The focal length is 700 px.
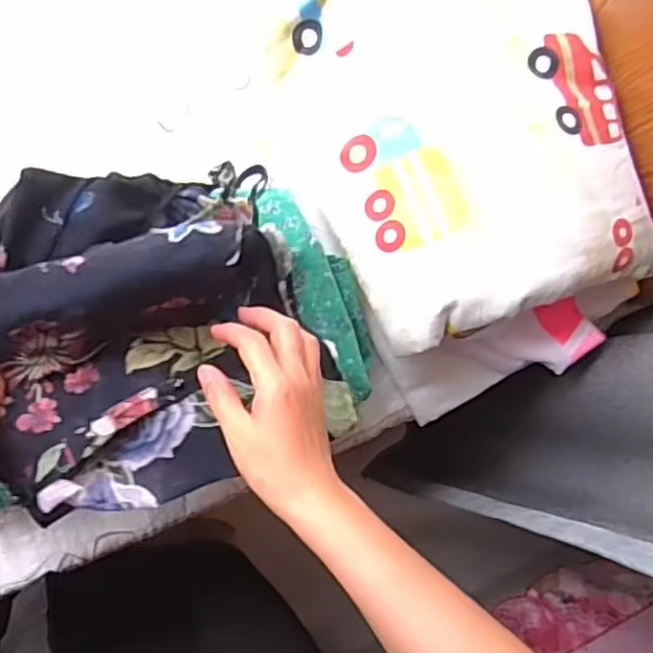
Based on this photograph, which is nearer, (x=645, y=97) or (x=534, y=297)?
(x=534, y=297)

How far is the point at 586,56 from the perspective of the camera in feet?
2.149

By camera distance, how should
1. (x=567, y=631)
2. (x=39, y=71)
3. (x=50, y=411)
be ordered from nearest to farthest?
(x=50, y=411), (x=39, y=71), (x=567, y=631)

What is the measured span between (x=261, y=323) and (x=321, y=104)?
0.791 feet

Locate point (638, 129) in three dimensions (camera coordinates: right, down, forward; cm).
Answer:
(28.7, -18.0, 66.3)

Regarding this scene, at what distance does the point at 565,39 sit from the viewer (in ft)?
2.133

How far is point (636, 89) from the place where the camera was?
25.69 inches

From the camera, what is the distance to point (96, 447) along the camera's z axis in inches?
18.17

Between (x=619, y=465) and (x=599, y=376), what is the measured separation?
9.3 cm

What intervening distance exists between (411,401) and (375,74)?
0.302 metres

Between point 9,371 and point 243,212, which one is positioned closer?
point 9,371

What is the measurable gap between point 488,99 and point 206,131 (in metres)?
0.249

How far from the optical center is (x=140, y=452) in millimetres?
485

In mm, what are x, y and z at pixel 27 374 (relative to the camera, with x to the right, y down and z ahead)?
(-208, 34, 475)

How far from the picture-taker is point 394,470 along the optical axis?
127.6 cm

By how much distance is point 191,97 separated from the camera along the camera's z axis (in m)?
0.649

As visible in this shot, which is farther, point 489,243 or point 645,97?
point 645,97

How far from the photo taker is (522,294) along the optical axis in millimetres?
575

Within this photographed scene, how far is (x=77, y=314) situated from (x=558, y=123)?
434mm

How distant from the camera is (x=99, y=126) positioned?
63.2 cm

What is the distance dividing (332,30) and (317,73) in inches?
1.44

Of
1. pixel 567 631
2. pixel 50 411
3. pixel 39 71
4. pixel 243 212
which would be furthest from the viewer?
pixel 567 631

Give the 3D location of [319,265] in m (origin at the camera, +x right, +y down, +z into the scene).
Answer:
(-0.007, -0.050, 0.588)
